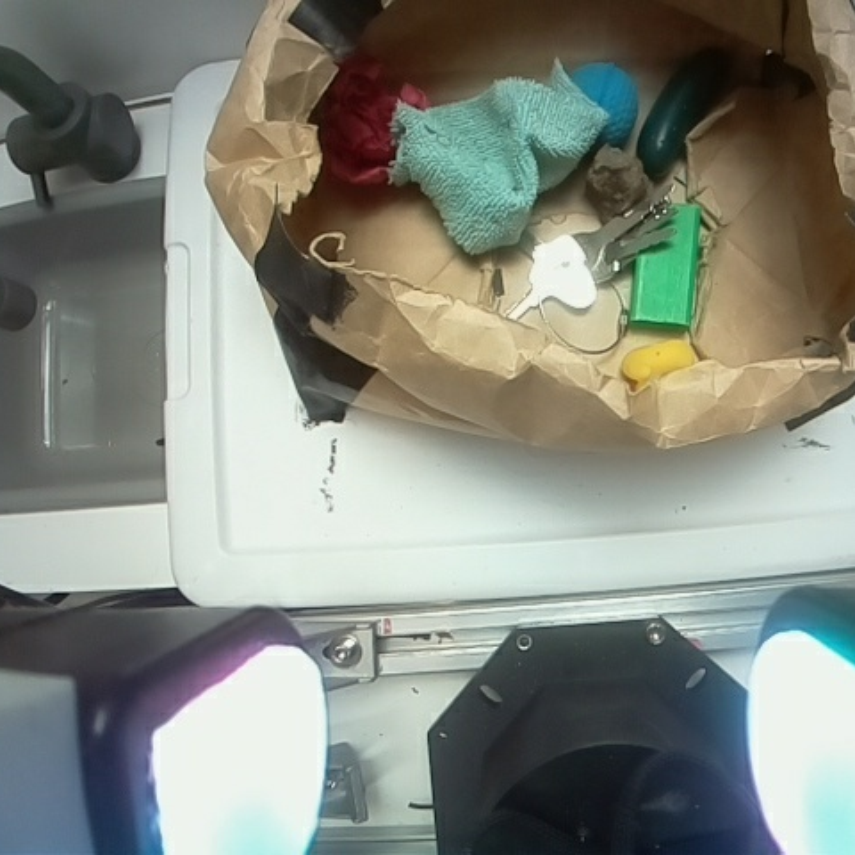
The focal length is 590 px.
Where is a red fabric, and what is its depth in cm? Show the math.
Position in the image: (358, 120)
Opposite edges: (335, 178), (387, 79)
Size in pixels = √((387 − 335)² + (178 − 79)²) = 112 px
True size ≈ 5.1 cm
Depth = focal length × true size / size in pixels = 590 × 5.1 / 112 = 26.9 cm
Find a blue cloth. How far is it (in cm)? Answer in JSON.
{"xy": [492, 150], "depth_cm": 26.5}
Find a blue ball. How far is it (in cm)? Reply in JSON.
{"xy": [604, 91], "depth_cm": 26.5}
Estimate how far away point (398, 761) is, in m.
0.273
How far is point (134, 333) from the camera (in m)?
0.296
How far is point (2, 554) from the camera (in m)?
0.287
